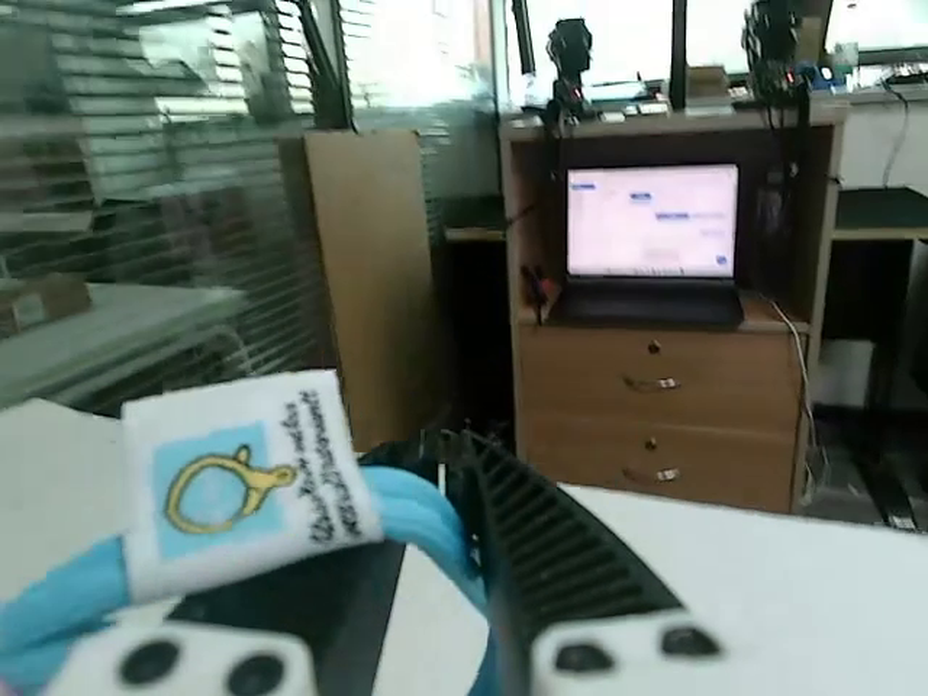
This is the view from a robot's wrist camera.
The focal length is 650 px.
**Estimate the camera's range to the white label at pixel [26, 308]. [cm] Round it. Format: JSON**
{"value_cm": 75}

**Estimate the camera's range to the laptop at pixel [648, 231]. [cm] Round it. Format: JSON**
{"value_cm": 138}

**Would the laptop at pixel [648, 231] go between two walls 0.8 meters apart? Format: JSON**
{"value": true}

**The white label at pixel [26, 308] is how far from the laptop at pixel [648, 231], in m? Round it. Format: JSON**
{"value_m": 1.10}

